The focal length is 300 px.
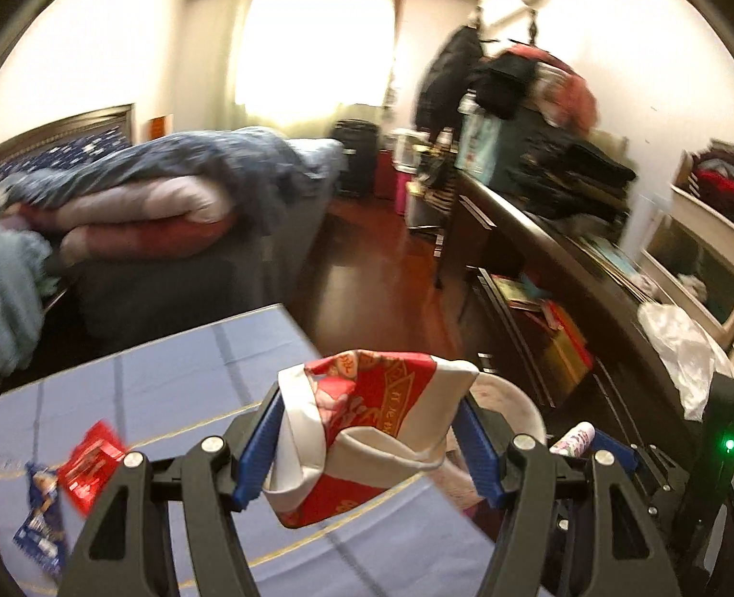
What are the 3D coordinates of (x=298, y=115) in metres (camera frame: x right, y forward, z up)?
(-0.687, 2.500, 1.835)

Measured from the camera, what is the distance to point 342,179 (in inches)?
100.90

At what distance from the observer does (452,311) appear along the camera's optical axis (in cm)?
127.8

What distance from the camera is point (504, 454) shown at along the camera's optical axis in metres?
0.07

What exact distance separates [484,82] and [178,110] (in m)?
3.27

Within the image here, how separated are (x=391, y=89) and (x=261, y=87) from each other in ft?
4.33

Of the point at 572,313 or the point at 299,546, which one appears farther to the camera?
the point at 572,313

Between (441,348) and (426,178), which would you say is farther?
(426,178)

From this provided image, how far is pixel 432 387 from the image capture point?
0.10 metres

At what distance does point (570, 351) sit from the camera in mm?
634

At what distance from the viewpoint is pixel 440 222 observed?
2.04m

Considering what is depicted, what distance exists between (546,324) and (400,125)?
8.509ft

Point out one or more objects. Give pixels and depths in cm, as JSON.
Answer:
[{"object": "crushed paper cup", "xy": [369, 422], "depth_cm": 8.7}]

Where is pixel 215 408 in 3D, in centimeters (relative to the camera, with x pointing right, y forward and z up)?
(-17.0, 28.1, -12.1)

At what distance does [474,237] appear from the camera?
106.6 centimetres

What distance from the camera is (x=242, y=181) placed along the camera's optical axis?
0.47m

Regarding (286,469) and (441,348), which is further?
(441,348)

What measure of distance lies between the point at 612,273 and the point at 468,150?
0.87 m
